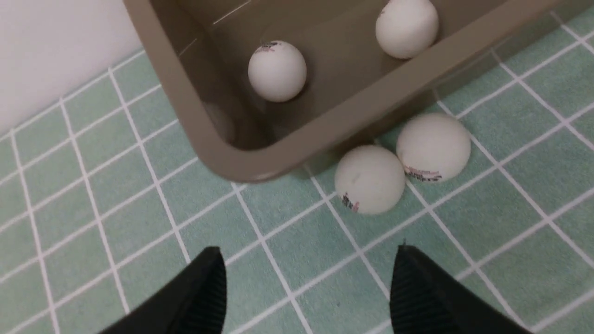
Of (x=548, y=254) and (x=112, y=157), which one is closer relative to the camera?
(x=548, y=254)

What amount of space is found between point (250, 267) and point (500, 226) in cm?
14.7

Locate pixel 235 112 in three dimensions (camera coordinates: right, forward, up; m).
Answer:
(-0.039, 0.254, 0.036)

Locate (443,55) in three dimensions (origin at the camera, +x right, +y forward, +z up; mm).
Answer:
(63, 183, 51)

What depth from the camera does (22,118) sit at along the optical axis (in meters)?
0.368

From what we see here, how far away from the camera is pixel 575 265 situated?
21.9 centimetres

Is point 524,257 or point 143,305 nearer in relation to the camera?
point 143,305

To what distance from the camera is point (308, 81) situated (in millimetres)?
305

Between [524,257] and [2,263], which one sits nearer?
[524,257]

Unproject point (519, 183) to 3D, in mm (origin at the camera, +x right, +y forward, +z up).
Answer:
(127, 243, -7)

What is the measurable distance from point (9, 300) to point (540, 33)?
1.295 ft

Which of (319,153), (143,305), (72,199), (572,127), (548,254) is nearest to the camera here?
(143,305)

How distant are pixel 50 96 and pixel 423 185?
321mm

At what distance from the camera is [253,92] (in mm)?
310

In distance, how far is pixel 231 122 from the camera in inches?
9.07

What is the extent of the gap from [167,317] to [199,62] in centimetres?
20.4

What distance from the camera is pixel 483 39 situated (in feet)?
0.597

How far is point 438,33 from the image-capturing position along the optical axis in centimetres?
29.7

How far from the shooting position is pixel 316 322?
237mm

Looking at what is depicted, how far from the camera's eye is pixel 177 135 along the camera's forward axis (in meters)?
0.314

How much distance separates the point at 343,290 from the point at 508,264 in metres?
0.091

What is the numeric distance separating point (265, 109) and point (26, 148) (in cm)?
20.5

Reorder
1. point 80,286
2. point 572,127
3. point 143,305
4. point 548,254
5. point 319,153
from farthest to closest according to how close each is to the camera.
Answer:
point 80,286, point 572,127, point 548,254, point 319,153, point 143,305
